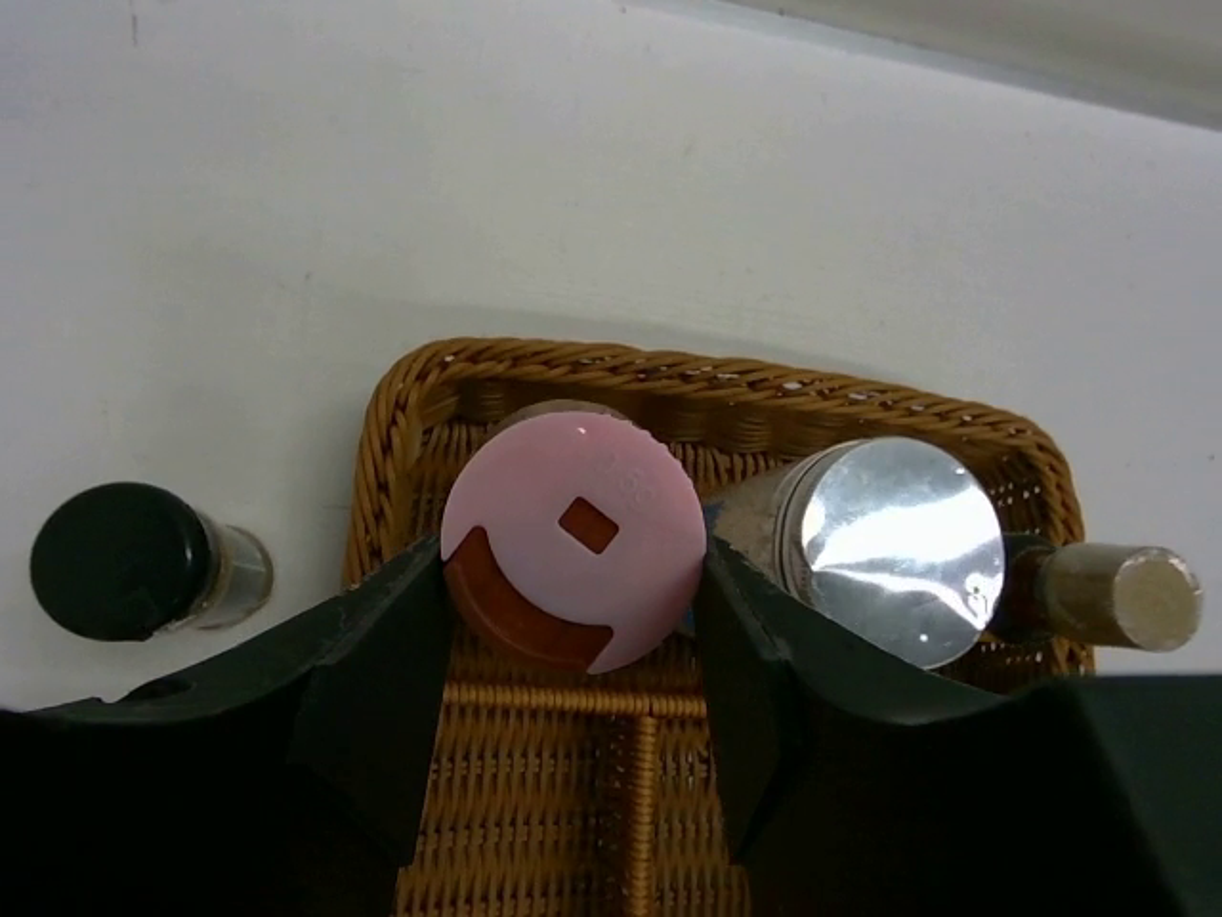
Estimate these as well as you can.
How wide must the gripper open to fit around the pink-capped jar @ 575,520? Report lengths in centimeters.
4.5
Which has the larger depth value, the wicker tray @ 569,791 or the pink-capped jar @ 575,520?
wicker tray
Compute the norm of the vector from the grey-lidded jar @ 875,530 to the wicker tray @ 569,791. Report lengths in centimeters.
18.1
